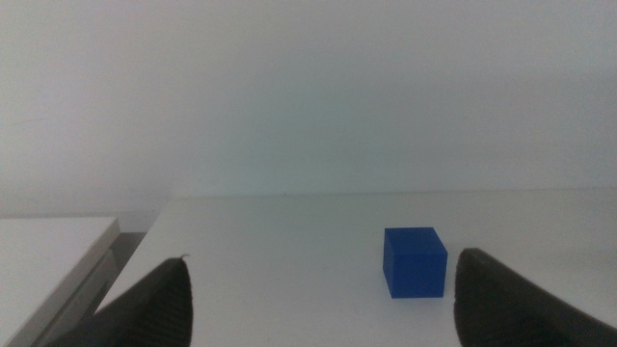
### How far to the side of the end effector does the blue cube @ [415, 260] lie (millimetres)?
98 millimetres right

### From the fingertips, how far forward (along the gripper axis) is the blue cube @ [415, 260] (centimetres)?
25.5 centimetres

